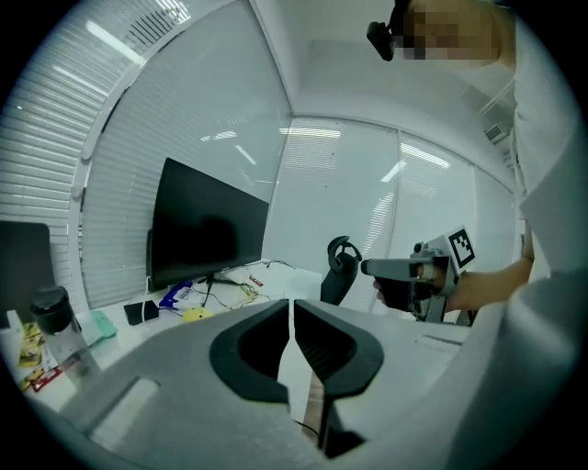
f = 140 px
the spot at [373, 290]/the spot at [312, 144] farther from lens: spot at [312, 144]
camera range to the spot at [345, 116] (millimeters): 1211
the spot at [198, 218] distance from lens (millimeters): 413
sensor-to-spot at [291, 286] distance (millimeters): 803
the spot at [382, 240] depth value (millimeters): 1140
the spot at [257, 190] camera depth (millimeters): 1064
